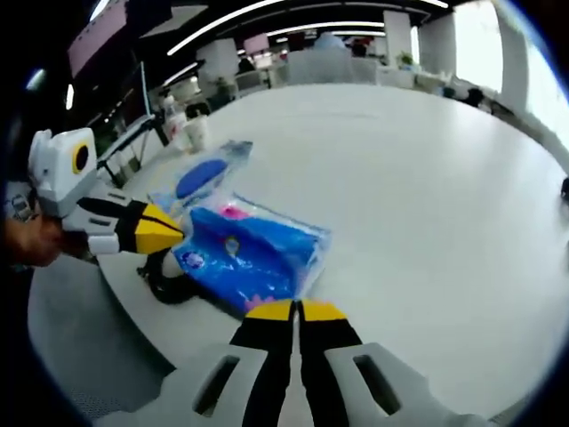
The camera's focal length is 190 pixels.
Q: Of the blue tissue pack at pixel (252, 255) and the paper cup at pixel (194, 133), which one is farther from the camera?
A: the paper cup
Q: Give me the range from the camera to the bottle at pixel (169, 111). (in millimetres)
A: approx. 382 mm
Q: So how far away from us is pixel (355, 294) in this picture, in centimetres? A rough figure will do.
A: approx. 14 cm
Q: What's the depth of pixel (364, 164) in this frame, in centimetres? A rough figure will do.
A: approx. 26 cm
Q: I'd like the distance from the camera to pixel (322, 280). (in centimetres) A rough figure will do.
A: approx. 16 cm
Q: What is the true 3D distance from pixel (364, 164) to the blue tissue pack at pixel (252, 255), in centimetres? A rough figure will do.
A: approx. 21 cm
